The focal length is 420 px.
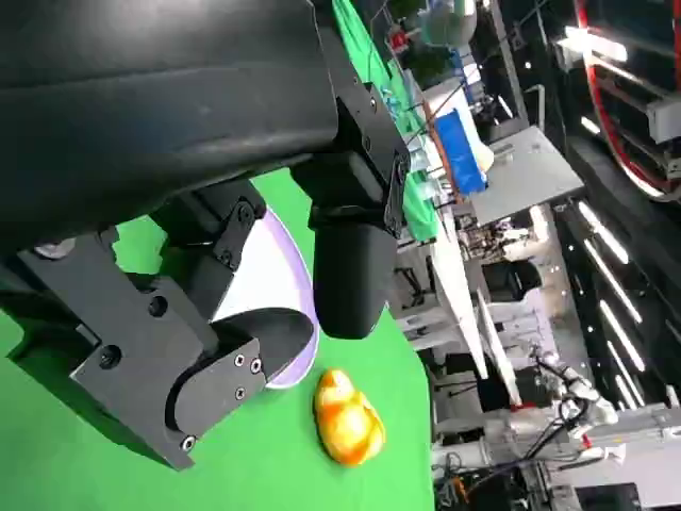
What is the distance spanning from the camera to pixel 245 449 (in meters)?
0.32

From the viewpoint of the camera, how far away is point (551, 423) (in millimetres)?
2615

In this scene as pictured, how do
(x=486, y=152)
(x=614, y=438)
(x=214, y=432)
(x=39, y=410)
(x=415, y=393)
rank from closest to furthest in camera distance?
(x=39, y=410)
(x=214, y=432)
(x=415, y=393)
(x=486, y=152)
(x=614, y=438)

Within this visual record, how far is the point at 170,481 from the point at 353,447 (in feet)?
0.69

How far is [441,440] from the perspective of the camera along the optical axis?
316.6 centimetres

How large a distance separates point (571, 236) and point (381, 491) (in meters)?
5.25

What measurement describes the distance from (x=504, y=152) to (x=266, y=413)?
5.138 ft

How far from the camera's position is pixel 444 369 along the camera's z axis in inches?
137.56

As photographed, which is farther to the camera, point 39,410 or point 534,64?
point 534,64

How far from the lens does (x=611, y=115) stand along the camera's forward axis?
191.43 inches

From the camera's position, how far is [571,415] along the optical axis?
2.46 meters

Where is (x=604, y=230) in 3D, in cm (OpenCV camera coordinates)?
(300.3, -31.1, 482.6)

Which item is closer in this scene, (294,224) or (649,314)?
(294,224)

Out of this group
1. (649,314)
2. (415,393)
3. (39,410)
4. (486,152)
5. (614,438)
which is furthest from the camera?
(649,314)

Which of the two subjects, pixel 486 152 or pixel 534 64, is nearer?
pixel 486 152

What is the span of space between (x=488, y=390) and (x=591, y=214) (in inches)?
116.22

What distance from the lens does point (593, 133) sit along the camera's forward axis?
16.868ft

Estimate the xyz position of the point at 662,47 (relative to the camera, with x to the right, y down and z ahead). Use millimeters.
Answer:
(2680, -1786, 3514)

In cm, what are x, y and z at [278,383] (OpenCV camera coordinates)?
(-5.8, 10.9, 35.9)

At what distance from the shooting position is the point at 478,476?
9.093 ft

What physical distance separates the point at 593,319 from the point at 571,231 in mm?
1068

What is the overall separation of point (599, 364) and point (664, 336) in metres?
0.71

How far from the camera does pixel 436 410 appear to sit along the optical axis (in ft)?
11.59
